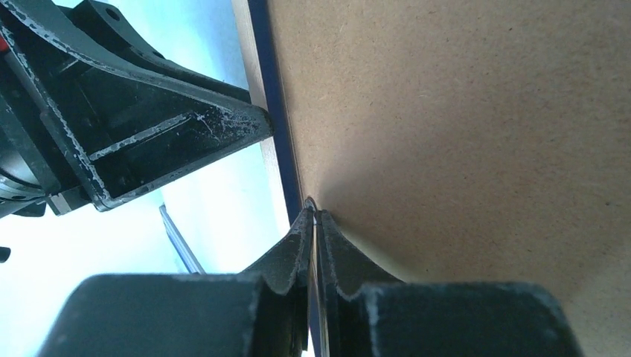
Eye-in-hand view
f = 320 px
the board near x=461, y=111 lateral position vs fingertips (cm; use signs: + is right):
4.0
